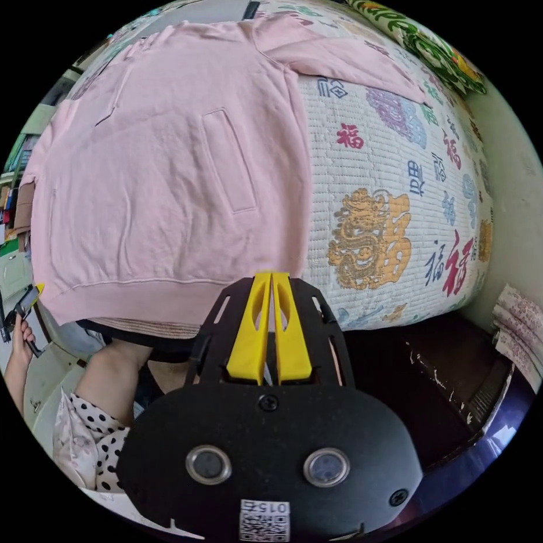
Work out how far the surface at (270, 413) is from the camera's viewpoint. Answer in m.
Approx. 0.040 metres

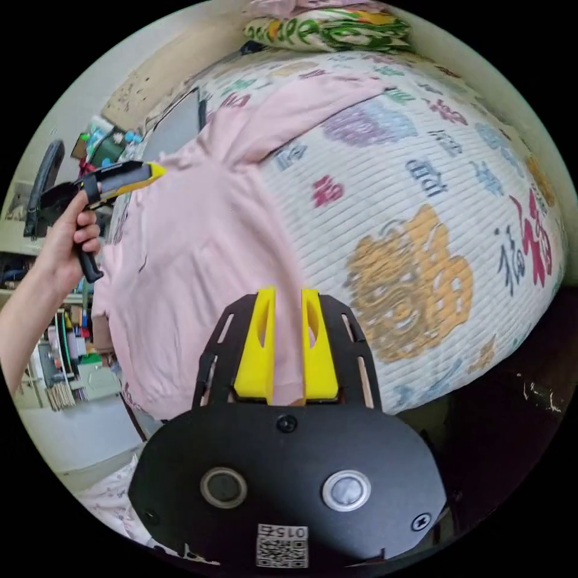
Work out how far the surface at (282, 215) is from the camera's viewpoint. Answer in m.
Approx. 0.210 metres

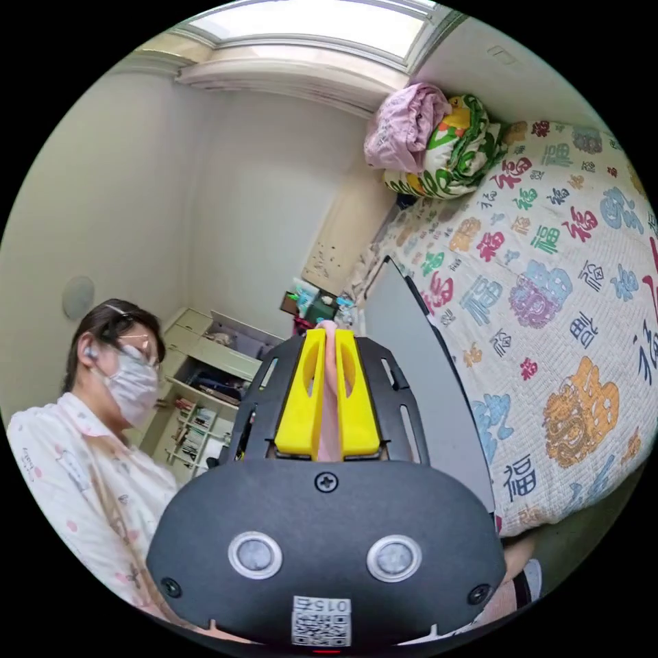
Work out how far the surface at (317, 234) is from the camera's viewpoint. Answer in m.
Approx. 2.023 metres

